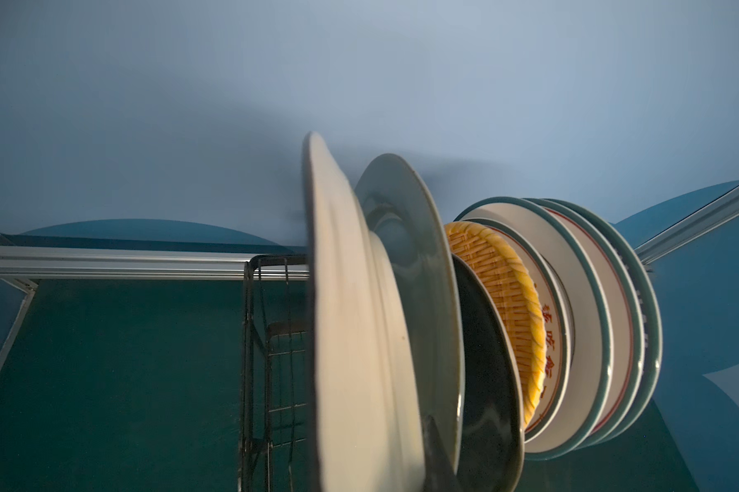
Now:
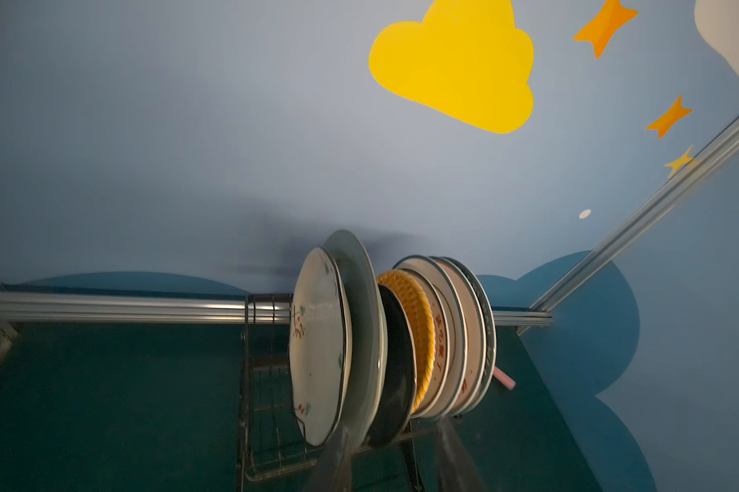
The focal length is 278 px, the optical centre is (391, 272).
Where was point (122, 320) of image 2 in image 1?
[136, 276]
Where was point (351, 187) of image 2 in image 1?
[396, 86]
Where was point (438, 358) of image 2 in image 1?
[544, 375]
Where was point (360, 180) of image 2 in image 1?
[411, 74]
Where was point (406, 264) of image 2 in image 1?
[485, 212]
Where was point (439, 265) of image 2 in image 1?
[552, 216]
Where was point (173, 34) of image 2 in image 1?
out of view
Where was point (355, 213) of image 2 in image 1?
[402, 132]
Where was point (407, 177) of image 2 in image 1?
[488, 62]
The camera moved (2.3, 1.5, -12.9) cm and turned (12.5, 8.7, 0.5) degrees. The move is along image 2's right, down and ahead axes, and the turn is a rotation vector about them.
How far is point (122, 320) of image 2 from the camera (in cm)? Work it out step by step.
Match in image 1: (136, 276)
Lens distortion: small
Without the rotation = (136, 276) rotated by (-12.5, -8.7, -0.5) degrees = (35, 347)
Disparity in x = 35 - 122 = -87 px
Pixels from centre = 35 - 391 = -356 px
Depth = (focal length * move right - pixels from centre * move ahead) / disparity = (278 * 2.3 - (-356) * (-12.9)) / (-87) = (639.4 - 4592.4) / (-87) = -3953 / (-87) = 45.4 cm
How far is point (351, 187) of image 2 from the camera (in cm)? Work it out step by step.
Match in image 1: (396, 86)
Lens distortion: small, but non-square pixels can throw off triangulation
Depth by eye ≈ 44.0 cm
